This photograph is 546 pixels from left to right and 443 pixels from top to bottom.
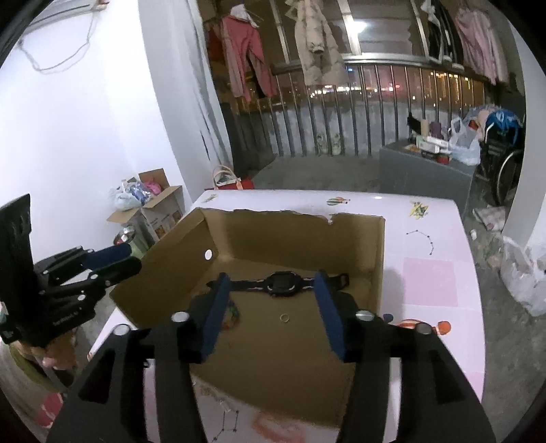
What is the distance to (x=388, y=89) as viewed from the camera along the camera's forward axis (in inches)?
57.64

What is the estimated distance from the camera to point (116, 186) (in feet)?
4.208

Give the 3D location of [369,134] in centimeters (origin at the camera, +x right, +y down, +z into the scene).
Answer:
(102.5, -95.1, 185.4)

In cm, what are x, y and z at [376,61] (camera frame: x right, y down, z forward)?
(99.7, -154.3, 131.7)

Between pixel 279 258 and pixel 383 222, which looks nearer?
pixel 383 222

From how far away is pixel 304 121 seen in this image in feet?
6.864

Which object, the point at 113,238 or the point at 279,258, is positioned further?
the point at 113,238

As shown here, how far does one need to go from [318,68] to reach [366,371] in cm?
177.3

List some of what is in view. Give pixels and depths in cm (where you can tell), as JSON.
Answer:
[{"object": "white table", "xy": [429, 282], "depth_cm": 24.4}, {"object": "small ring", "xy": [285, 317]}, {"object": "watch", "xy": [285, 284], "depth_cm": 30.2}]

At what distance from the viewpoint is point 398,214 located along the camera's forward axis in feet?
1.266

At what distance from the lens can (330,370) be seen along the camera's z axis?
0.193 m

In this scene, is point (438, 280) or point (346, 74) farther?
point (346, 74)

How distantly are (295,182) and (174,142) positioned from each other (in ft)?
3.467

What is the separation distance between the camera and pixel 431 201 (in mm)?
384

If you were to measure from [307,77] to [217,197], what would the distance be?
1.219 meters

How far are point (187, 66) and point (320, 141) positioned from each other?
1.597 m

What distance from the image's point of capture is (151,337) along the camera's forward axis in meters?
0.065

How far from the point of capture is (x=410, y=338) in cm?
6.2
